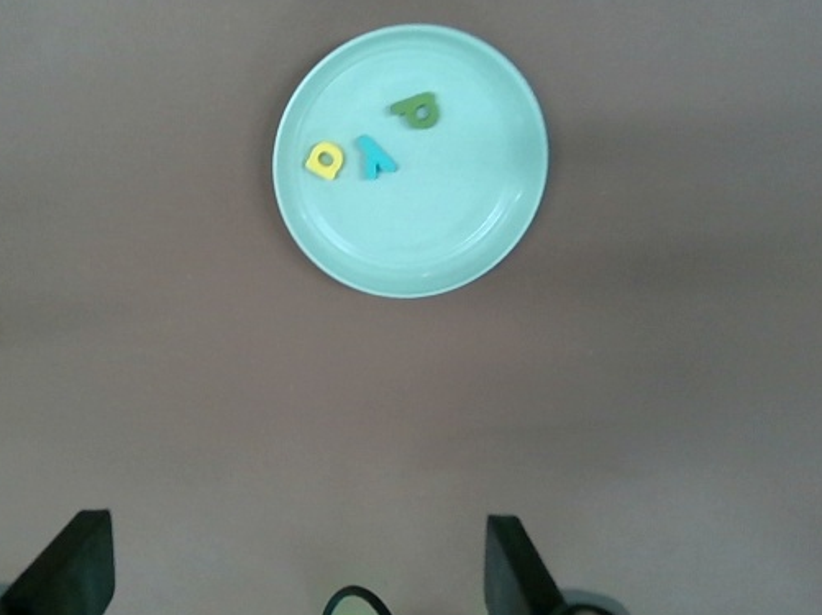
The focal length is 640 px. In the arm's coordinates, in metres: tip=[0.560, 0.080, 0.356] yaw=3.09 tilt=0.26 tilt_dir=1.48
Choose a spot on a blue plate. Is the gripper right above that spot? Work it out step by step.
Blue plate: at (414, 230)
Spot straight below the gripper: (331, 208)
Offset right in the image ≈ 0.065 m
Offset up in the image ≈ -0.020 m
Image right, in the arm's axes = (cos(yaw), sin(yaw)) = (cos(3.09), sin(3.09)) = (-0.999, 0.052)
Image up, in the arm's axes = (-sin(yaw), cos(yaw)) = (-0.052, -0.999)
Move = offset right · image right + offset up · image up = 0.065 · (-0.999, 0.052) + (-0.020) · (-0.052, -0.999) = (-0.064, 0.023) m
Goal = tip + move = (0.560, 0.080) + (-0.064, 0.023) = (0.496, 0.103) m
Distance to move = √((-0.064)² + 0.023²) = 0.068 m
Lined up (within 0.02 m)? 0.068 ≥ 0.02, so no
